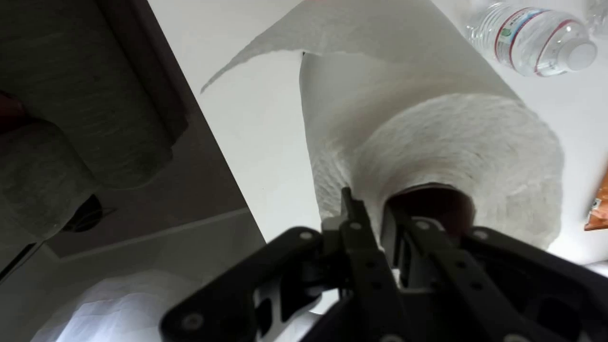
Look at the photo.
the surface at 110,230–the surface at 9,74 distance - 0.99 meters
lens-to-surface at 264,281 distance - 0.10 meters
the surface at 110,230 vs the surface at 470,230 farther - The surface at 110,230
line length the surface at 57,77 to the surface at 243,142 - 0.57 meters
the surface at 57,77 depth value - 0.82 meters
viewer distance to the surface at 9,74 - 0.82 meters
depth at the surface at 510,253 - 0.11 meters
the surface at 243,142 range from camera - 0.56 meters
